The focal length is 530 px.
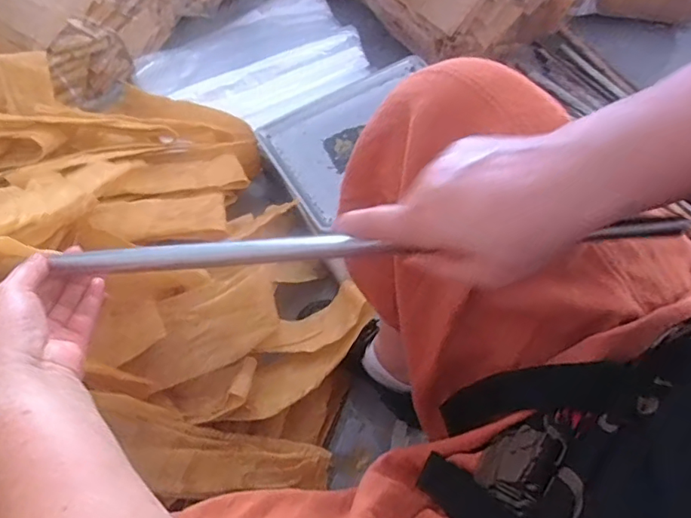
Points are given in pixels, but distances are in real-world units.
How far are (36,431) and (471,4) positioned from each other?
36.13 inches

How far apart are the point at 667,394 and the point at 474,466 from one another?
183mm

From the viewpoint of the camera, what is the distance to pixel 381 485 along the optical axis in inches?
17.98

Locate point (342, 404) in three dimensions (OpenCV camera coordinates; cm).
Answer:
(-0.6, 20.5, 74.5)

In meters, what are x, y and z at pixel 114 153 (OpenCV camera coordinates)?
(-0.362, -0.165, 0.802)

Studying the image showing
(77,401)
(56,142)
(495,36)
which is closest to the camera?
(77,401)

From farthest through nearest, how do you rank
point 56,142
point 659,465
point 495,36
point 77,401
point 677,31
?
point 677,31, point 495,36, point 56,142, point 77,401, point 659,465

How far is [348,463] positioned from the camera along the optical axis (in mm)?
746

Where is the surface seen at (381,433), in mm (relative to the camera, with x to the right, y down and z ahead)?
(51, 256, 779)

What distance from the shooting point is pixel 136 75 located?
1.082 metres

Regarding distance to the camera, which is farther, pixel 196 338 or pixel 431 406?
pixel 196 338

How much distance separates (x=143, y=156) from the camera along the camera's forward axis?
0.834m

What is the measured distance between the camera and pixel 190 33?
1161mm

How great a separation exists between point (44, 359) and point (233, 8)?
1.063 m

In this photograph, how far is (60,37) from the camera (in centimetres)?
96.1

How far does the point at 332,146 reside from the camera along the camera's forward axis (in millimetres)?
886

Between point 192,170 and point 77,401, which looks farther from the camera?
point 192,170

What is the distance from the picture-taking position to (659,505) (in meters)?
0.236

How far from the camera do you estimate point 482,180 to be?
10.73 inches

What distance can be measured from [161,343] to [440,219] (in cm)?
41.9

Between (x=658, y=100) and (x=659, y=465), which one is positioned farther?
(x=658, y=100)

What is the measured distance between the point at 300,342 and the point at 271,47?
2.459 ft
